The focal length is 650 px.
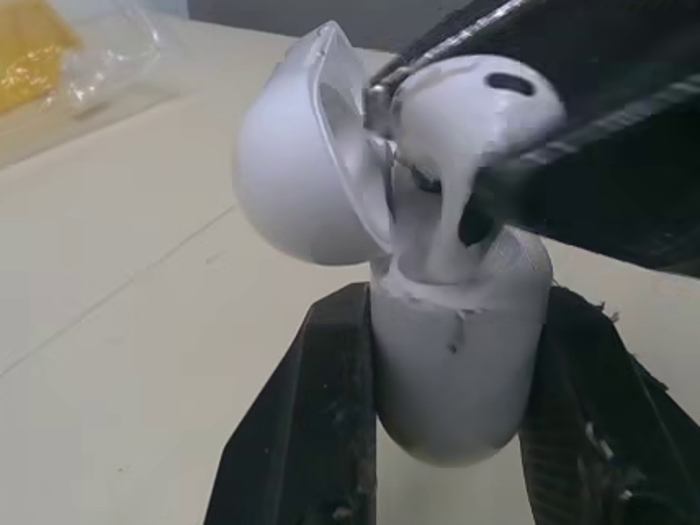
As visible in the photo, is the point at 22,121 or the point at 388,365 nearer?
the point at 388,365

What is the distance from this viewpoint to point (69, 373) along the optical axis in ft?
0.854

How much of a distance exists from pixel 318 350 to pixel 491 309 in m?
0.020

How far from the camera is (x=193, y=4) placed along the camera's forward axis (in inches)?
32.86

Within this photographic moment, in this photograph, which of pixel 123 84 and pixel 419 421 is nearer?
pixel 419 421

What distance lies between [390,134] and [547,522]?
46 mm

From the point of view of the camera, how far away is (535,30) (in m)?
0.069

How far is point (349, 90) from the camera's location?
7.4 cm

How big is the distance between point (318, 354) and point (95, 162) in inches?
15.45

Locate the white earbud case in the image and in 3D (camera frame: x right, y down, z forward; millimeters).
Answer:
[458,345], at (11, 9, 67)

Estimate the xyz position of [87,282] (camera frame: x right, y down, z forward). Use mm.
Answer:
(-123, 9, 311)

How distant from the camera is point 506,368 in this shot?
0.070 meters

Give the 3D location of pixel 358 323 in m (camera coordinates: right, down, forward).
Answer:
(0.001, 0.007, 0.076)

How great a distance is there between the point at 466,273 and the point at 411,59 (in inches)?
0.91

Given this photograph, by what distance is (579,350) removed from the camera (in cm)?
6.8

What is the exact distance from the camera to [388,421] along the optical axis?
3.13 inches

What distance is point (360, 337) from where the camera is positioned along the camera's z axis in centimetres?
7.4
